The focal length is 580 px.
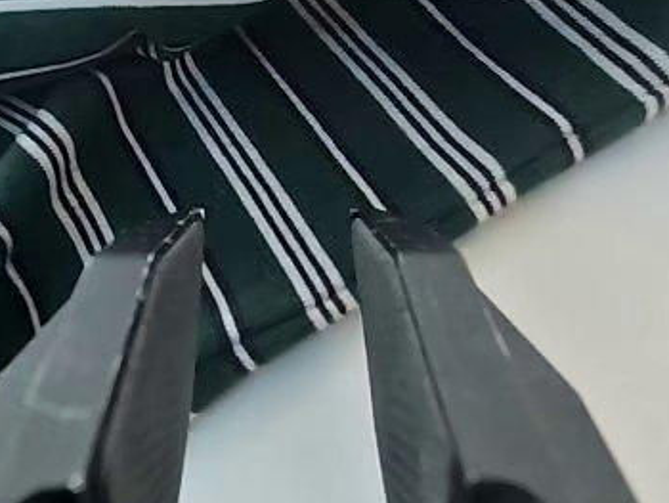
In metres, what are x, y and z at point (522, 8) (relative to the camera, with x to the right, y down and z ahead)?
(0.044, -0.058, 0.141)

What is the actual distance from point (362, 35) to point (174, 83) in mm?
49

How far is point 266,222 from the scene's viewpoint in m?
0.133

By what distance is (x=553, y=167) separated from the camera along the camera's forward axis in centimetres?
13.0

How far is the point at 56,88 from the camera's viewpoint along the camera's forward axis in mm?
137

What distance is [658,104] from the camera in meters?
0.132

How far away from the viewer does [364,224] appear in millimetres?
95

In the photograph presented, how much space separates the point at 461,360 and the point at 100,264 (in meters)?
0.044

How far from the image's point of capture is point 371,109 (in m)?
0.138

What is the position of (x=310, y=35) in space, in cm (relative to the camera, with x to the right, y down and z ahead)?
(-0.6, -5.5, 14.5)

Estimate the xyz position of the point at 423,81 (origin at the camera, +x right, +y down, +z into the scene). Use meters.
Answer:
(0.021, -0.040, 0.139)

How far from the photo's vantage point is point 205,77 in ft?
0.469

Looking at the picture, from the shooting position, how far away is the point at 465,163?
0.131 metres

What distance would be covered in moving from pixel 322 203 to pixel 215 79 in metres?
0.044

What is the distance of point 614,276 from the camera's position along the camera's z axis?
12.5 centimetres

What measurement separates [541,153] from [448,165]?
19 mm

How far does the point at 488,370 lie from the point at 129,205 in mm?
101
